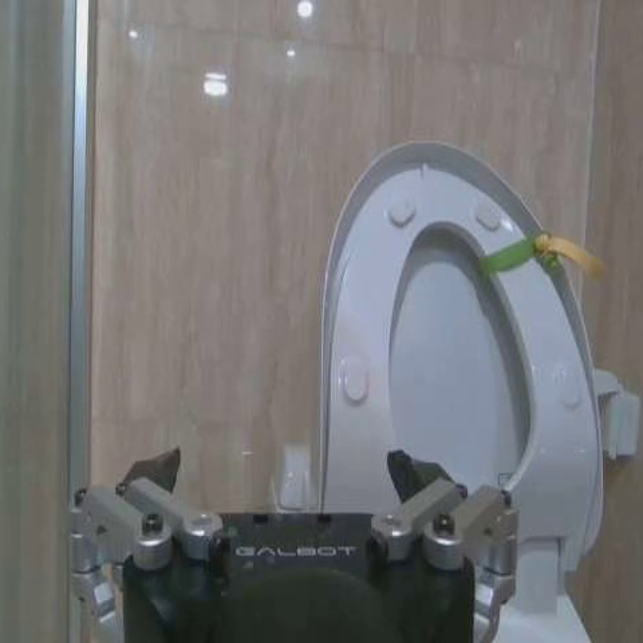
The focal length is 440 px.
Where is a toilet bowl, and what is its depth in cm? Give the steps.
Position in the image: (456, 365)
Endpoints: (321, 387), (594, 396)
Size in pixels = √((594 - 321)² + (396 - 387)²) = 273 px
Actual size ≈ 38.0 cm
Distance = focal length · actual size / size in pixels = 440 · 38.0 / 273 = 61.2 cm
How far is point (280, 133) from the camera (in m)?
0.885
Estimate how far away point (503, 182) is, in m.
0.667
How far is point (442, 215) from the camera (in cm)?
64.4
